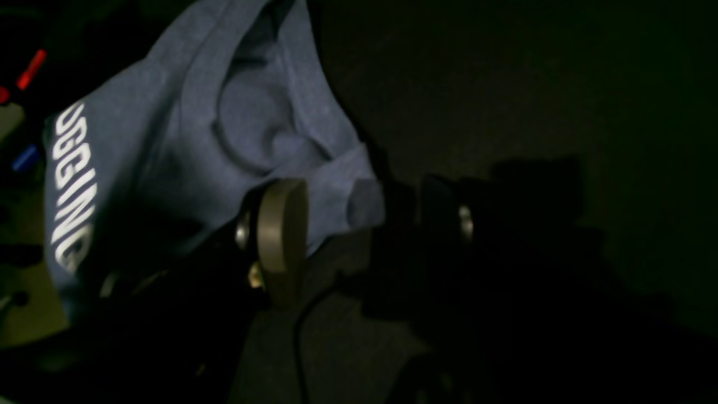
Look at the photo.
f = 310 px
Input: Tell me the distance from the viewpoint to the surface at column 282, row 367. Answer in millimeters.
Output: about 202 mm
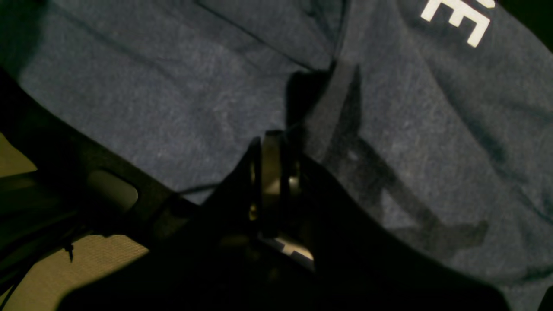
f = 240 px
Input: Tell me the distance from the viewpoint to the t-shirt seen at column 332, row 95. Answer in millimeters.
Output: about 148 mm
